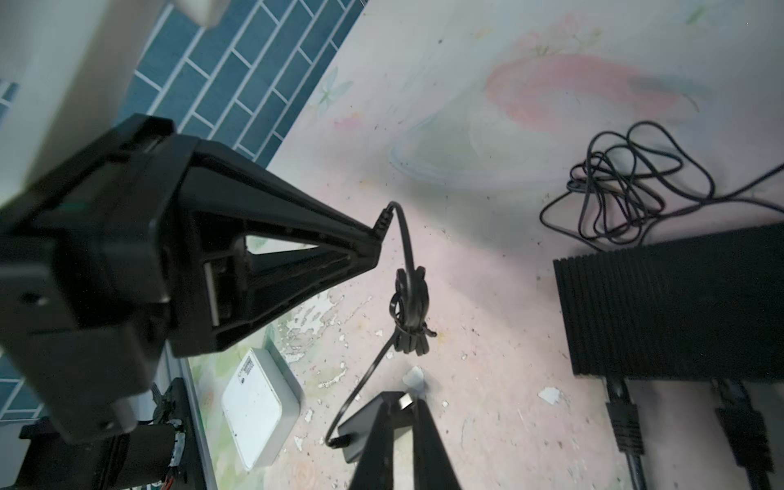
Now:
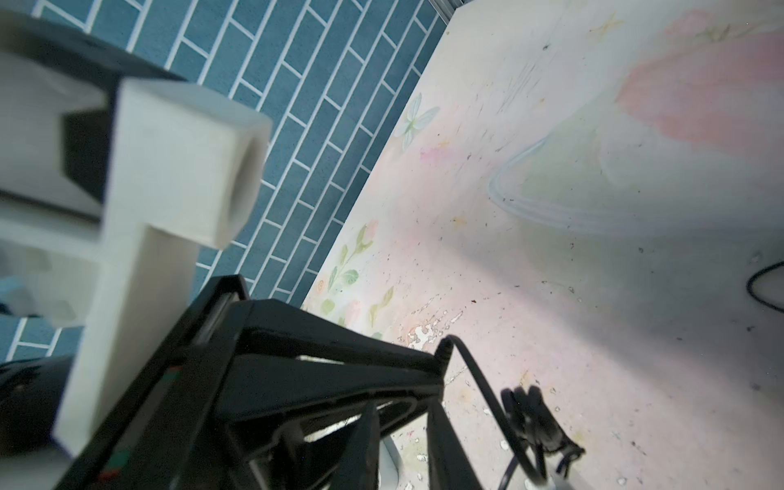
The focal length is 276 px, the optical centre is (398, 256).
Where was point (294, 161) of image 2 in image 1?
[193, 114]
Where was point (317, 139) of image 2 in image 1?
[222, 95]
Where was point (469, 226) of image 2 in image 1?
[372, 186]
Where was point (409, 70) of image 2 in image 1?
[327, 43]
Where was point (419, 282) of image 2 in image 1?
hidden
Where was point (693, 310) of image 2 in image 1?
[513, 235]
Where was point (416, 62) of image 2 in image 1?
[334, 36]
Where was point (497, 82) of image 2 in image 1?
[403, 65]
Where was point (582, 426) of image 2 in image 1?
[443, 326]
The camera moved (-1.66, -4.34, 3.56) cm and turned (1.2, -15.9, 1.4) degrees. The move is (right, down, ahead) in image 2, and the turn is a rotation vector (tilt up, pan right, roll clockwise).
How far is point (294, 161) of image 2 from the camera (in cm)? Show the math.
Match in image 1: (193, 114)
Lens distortion: small, but non-square pixels can throw off triangulation
Estimated depth ≈ 54.0 cm
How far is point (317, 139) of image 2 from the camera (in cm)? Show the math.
Match in image 1: (222, 95)
Lens distortion: small, but non-square pixels can throw off triangulation
Estimated depth ≈ 54.5 cm
